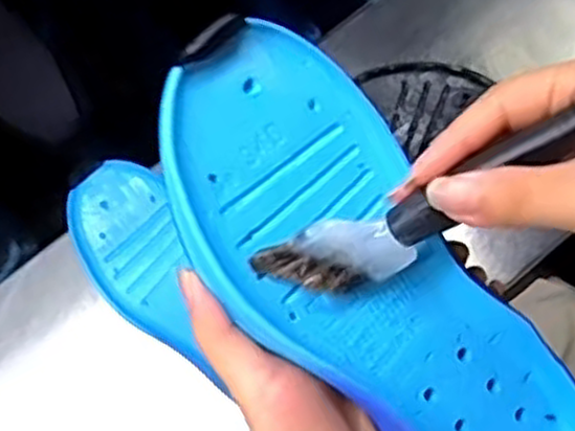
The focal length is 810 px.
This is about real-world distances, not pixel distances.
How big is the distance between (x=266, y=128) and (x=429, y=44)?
1.159 feet

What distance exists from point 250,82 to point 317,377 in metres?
0.114

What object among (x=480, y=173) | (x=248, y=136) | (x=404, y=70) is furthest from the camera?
(x=404, y=70)

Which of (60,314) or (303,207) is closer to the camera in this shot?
(303,207)

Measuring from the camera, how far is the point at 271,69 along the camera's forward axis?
308 millimetres

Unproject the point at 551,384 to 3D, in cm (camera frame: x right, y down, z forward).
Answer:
(11.2, 7.2, 33.2)

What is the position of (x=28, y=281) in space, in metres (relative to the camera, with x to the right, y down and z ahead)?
(-0.181, 0.048, 0.610)

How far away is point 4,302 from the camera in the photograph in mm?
607

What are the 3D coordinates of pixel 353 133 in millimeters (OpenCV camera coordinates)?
(26, -32, 318)

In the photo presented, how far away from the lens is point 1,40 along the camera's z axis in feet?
2.162

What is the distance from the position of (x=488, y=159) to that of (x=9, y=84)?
0.484 meters

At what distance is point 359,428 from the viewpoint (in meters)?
0.325

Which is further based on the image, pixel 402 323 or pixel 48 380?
pixel 48 380

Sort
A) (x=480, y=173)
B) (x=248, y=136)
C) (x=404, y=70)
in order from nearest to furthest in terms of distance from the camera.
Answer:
(x=480, y=173) → (x=248, y=136) → (x=404, y=70)

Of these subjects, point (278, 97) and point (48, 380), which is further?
point (48, 380)

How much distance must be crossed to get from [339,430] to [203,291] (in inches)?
3.00

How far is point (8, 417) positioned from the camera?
1.960 feet

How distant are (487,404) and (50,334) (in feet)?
1.191

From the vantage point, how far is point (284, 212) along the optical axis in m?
0.315

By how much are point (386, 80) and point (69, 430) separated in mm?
341

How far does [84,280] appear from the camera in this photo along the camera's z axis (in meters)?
0.600

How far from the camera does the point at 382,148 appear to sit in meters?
0.318

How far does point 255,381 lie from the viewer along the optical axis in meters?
0.307
